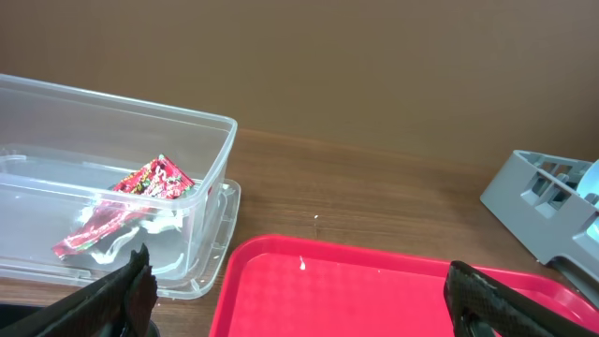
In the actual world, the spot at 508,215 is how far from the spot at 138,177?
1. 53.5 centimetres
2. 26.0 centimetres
1.
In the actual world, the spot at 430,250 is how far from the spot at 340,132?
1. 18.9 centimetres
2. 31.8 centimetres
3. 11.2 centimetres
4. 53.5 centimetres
2.
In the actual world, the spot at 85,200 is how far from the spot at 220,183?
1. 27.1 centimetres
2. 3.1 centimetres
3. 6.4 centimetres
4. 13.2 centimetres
4.
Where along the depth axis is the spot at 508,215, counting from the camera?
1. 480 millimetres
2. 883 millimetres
1.
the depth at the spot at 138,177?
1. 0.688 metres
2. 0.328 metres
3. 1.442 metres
2.
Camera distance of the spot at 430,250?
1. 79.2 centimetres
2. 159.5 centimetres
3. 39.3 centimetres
3.
